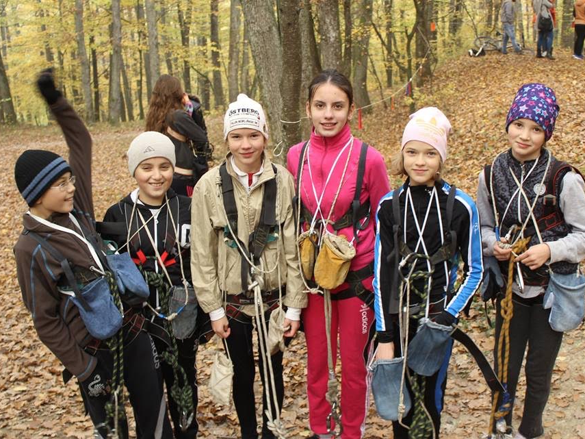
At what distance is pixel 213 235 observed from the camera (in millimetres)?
3348

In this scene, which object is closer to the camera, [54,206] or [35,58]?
[54,206]

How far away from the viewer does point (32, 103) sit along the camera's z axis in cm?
3695

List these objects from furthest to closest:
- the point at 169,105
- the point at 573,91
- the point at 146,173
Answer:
the point at 573,91 → the point at 169,105 → the point at 146,173

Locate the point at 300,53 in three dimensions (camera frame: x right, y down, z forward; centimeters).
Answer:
(10, -203, 623)

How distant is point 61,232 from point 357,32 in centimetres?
1373

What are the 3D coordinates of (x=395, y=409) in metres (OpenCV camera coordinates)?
(0.61, 1.13, 3.02)

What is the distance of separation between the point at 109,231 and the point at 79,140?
63 cm

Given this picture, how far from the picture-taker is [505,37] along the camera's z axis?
2031 cm

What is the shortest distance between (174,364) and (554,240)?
258 cm

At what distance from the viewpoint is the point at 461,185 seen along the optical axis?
8951mm

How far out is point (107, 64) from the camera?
41688mm

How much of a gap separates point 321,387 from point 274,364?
0.37 meters

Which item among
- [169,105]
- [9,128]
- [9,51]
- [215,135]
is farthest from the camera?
[9,51]

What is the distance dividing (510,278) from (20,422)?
474cm

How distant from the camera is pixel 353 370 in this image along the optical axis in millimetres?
3406

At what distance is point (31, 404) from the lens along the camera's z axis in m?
5.45

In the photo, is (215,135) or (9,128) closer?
(215,135)

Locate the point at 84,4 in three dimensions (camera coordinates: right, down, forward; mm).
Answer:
(-11225, -11603, 27835)

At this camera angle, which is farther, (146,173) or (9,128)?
(9,128)

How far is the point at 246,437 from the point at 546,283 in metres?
2.30

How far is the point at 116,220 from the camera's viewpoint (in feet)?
11.4

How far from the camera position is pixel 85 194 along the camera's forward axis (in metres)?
3.33
